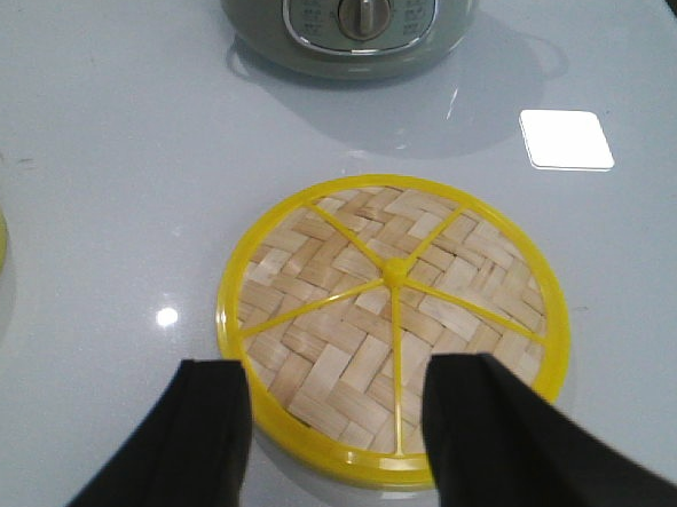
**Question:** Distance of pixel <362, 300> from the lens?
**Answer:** Depth: 32.9 centimeters.

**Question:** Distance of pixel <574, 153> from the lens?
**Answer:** Depth: 47.3 centimeters.

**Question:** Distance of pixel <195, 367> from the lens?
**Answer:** Depth: 10.1 centimeters.

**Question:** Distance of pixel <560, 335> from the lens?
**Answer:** Depth: 34.5 centimeters.

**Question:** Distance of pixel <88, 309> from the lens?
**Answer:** Depth: 36.3 centimeters.

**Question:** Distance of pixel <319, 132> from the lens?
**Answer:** Depth: 47.6 centimeters.

